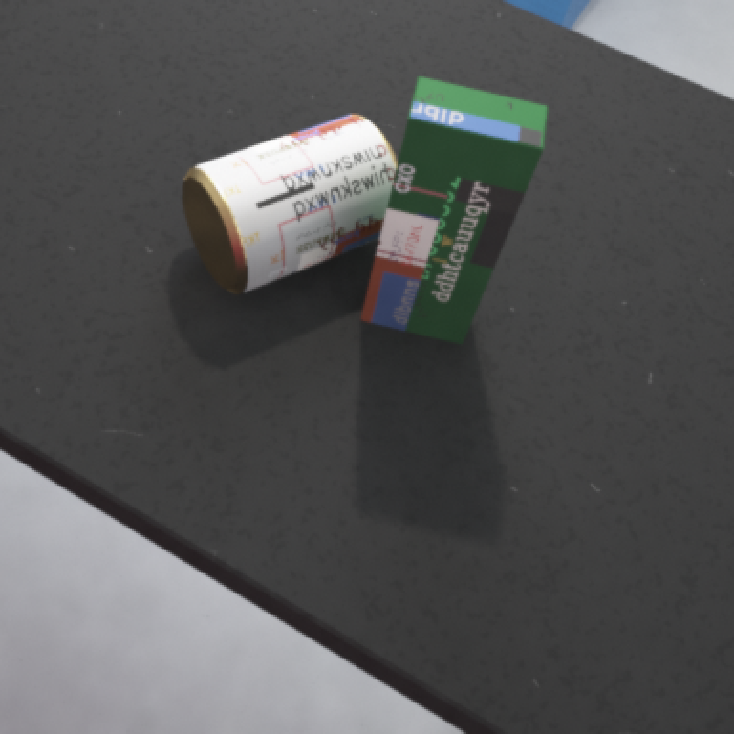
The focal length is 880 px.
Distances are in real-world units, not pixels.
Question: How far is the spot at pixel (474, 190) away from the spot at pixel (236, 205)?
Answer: 13 cm

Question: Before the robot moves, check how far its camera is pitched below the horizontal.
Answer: 56 degrees

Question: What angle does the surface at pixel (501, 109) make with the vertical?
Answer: 90 degrees

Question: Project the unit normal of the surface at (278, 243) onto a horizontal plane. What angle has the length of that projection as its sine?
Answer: 67 degrees

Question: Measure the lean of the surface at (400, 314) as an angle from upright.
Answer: 0 degrees

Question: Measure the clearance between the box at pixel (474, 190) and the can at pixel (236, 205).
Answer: 1 cm

